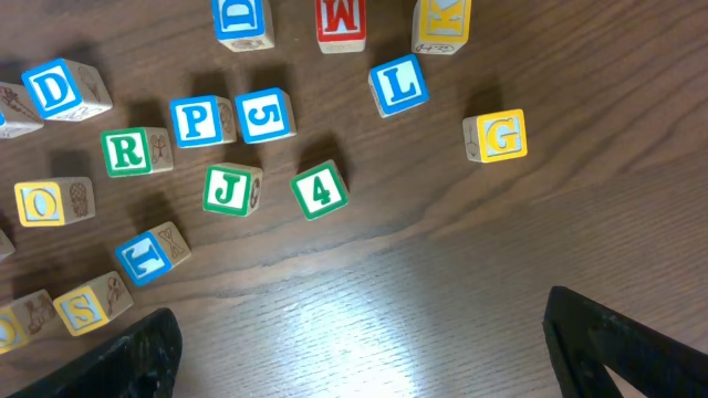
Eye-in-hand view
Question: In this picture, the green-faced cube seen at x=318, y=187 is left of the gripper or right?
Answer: left

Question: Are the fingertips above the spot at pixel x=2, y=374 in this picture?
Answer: yes

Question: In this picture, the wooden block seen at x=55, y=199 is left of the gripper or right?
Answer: left

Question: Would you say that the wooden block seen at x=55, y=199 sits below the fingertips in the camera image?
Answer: no

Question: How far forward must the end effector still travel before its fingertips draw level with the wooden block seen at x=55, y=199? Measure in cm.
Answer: approximately 14 cm

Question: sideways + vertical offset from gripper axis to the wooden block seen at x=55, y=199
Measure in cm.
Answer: 20 cm left; 3 cm down

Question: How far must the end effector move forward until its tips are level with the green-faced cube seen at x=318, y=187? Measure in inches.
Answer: approximately 6 in

